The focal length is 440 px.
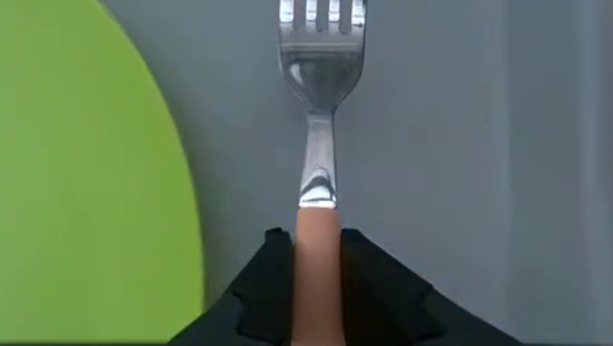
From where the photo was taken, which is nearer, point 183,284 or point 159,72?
point 183,284

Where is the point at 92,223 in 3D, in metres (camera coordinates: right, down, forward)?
(-0.064, 0.015, 0.126)

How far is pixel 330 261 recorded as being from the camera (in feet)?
0.289

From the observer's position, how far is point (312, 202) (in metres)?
0.092

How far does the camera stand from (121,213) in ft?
0.411

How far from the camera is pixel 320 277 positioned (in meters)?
0.086

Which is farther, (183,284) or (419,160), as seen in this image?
(419,160)

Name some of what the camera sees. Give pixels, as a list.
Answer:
- orange-handled fork (320, 11)

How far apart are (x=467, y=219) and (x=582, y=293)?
3.6cm

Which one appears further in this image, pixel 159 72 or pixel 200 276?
pixel 159 72

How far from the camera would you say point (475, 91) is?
5.48 inches

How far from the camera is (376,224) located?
0.450 ft

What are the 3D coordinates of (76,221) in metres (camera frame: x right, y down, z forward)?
(-0.069, 0.015, 0.127)

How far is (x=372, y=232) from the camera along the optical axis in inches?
5.39

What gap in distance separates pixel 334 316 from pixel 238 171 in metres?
0.067

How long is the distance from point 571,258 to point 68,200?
5.81 inches

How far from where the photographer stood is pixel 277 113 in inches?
5.57

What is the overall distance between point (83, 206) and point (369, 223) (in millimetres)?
87
